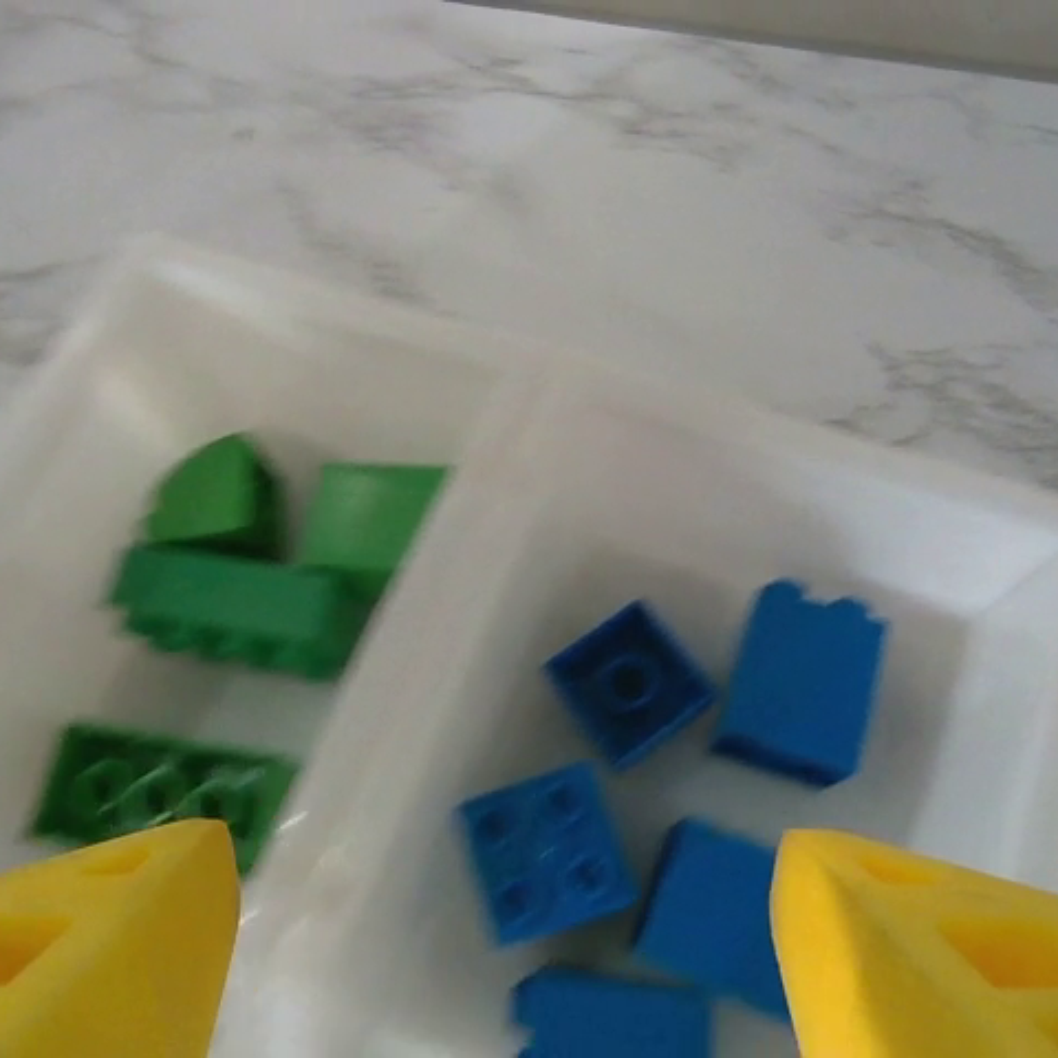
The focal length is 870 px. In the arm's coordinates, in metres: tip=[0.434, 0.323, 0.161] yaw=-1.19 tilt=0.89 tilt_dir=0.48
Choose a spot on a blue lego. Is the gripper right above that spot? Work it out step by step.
Blue lego: at (796, 715)
Going straight down, the gripper lands at: (565, 913)
Offset right in the picture ≈ 0.054 m
Offset up in the picture ≈ 0.043 m
Picture right, in the arm's axes = (cos(yaw), sin(yaw)) = (cos(-1.19), sin(-1.19)) = (0.372, -0.928)
Picture up, in the arm's axes = (-sin(yaw), cos(yaw)) = (0.928, 0.372)
Move = offset right · picture right + offset up · picture up = 0.054 · (0.372, -0.928) + 0.043 · (0.928, 0.372) = (0.060, -0.034) m
New position = tip + move = (0.434, 0.323) + (0.060, -0.034) = (0.494, 0.289) m
Distance to move = √(0.060² + (-0.034)²) = 0.069 m
Lined up (within 0.02 m)? 0.069 ≥ 0.02, so no
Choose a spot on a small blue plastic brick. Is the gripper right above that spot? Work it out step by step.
Small blue plastic brick: at (547, 854)
Going straight down, the gripper lands at: (565, 913)
Offset right in the picture ≈ -0.004 m
Offset up in the picture ≈ 0.011 m
Picture right, in the arm's axes = (cos(yaw), sin(yaw)) = (cos(-1.19), sin(-1.19)) = (0.372, -0.928)
Picture up, in the arm's axes = (-sin(yaw), cos(yaw)) = (0.928, 0.372)
Move = offset right · picture right + offset up · picture up = -0.004 · (0.372, -0.928) + 0.011 · (0.928, 0.372) = (0.009, 0.008) m
New position = tip + move = (0.434, 0.323) + (0.009, 0.008) = (0.443, 0.331) m
Distance to move = √(0.009² + 0.008²) = 0.012 m
Lined up (within 0.02 m)? 0.012 < 0.02, so yes
